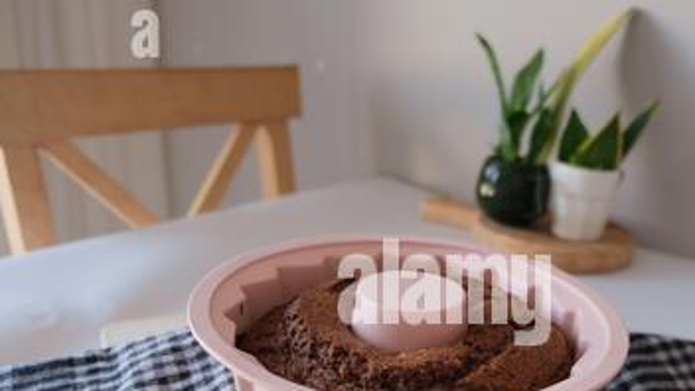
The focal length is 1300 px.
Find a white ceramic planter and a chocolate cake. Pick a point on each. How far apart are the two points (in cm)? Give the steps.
White ceramic planter: at (581, 200), depth ≈ 121.7 cm
Chocolate cake: at (399, 374), depth ≈ 80.3 cm
Gap in the image plane ≈ 21.2 cm
Depth gap = 121.7 - 80.3 = 41.4 cm
Total distance = √(gap in the image plane² + depth gap²) = √(21.2² + 41.4²) = 46.5 cm
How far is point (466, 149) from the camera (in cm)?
143.2
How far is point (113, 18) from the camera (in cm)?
160.8
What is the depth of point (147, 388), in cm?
90.5
